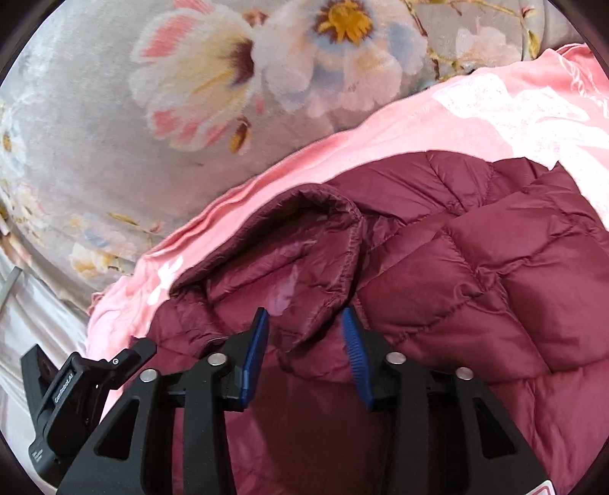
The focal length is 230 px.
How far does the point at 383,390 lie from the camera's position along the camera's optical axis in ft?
0.208

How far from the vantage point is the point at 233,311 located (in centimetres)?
20.8

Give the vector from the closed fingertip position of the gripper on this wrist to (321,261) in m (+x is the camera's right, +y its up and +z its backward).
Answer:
(0.008, 0.033, -0.017)

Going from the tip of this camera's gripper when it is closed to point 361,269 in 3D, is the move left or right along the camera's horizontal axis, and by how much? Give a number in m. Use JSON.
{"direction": "right", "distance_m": 0.033}

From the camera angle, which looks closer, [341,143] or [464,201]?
[464,201]

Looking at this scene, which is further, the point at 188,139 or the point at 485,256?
the point at 188,139

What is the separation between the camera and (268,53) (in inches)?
7.07

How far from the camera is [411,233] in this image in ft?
0.425

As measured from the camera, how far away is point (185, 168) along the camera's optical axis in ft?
0.944

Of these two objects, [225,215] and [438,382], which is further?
[225,215]

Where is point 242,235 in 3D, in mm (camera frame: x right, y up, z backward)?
(-52, 16, -187)

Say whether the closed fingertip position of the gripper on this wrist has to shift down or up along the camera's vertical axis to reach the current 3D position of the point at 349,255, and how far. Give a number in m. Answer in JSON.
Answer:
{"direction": "up", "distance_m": 0.036}

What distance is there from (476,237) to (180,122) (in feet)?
1.021

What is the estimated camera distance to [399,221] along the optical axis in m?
0.139

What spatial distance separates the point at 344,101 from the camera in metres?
0.252

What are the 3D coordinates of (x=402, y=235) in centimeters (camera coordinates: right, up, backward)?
(5.8, 1.2, -13.4)

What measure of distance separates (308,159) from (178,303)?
9.84 inches

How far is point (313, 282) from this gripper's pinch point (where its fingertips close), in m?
0.023

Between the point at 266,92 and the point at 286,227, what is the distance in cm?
16.8

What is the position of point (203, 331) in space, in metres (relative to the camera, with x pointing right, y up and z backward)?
(-0.100, -0.074, -0.206)

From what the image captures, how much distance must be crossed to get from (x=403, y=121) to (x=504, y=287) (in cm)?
23.1

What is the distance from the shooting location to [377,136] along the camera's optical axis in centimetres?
24.6

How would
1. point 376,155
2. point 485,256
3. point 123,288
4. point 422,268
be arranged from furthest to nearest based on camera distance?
point 123,288, point 376,155, point 422,268, point 485,256

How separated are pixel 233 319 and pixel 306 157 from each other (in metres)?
0.229

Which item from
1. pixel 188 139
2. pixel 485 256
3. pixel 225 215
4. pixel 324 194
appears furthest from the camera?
pixel 225 215

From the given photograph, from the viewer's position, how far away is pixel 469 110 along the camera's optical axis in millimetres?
178

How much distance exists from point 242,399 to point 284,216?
137mm
